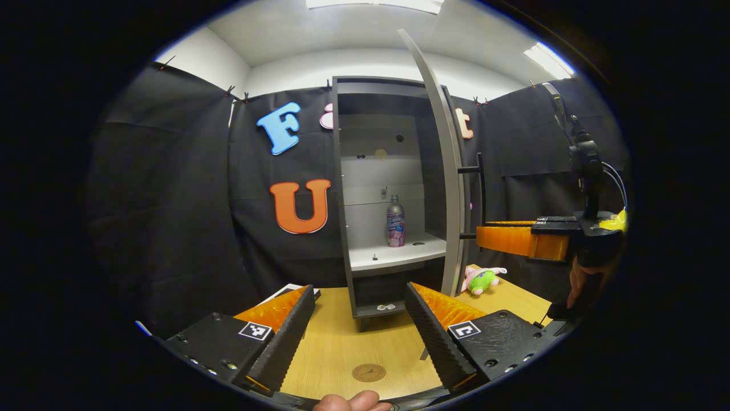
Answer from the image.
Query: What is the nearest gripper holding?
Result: Nothing, its jaws are open and empty.
Query: Could you check which is nearer to the camera, the surface at (320, 96) or the surface at (226, 138)?
Result: surface at (226, 138)
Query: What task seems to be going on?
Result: A gripper seems to be reaching toward an open cabinet while another gripper is at its door handle.
Query: Estimate the true distance between the surface at (273, 144) and the bottle seen at (395, 221). I need it in mm. Digits only.
Result: 767
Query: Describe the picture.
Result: A fisheye view past open gripper jaws shows an open grey cabinet on a wooden table, with a second gripper by its door and colourful letters on black curtains behind.
Query: What distance separates the bottle seen at (395, 221) from the camera, in mm? Digits only.
Result: 601
Query: What's the distance from my viewpoint to the surface at (254, 125), in mm? Digits only.
Result: 818
